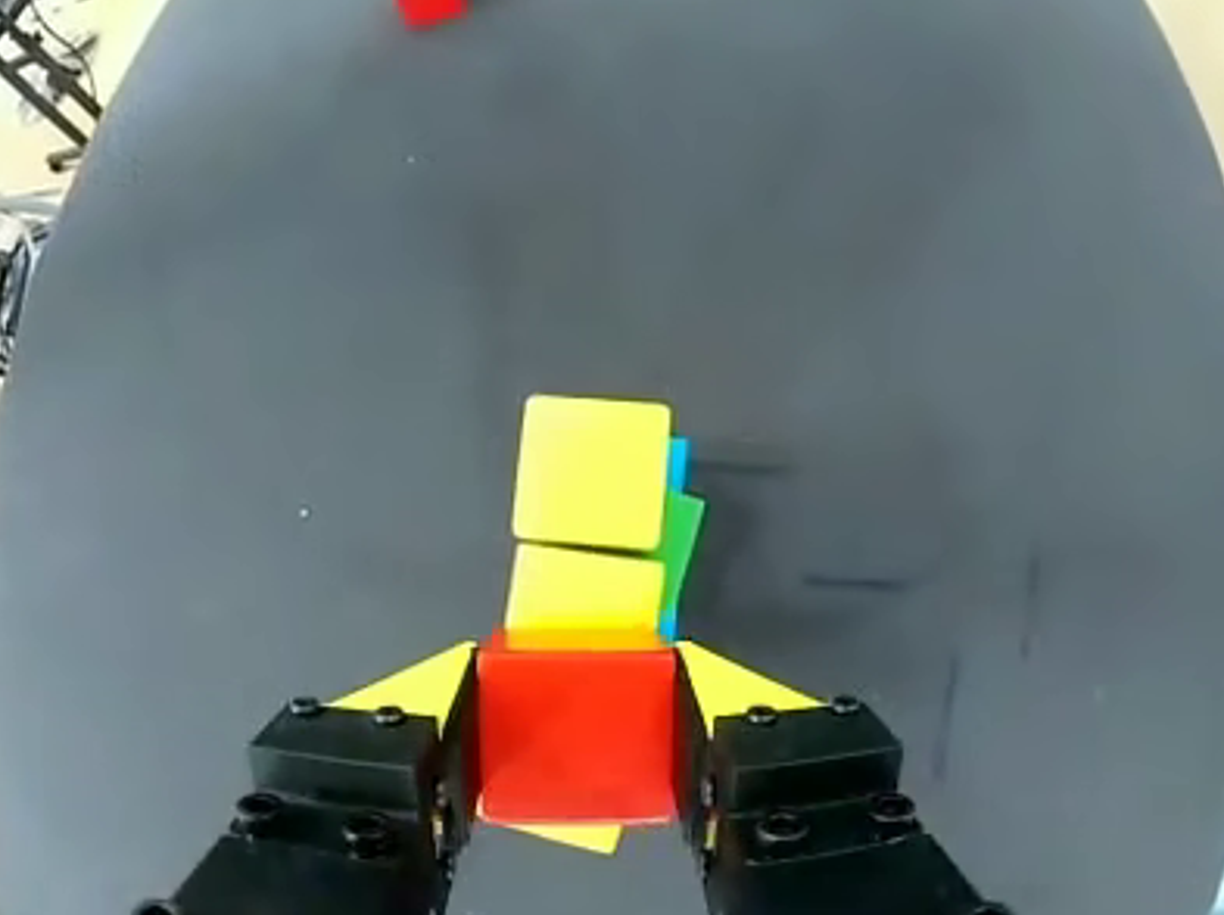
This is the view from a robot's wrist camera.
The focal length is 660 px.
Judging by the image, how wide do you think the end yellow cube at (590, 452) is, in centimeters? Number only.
3.0

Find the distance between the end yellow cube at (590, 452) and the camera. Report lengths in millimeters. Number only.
135

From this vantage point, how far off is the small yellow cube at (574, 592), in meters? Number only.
0.128

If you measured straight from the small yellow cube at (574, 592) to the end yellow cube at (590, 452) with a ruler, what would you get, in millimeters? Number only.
29

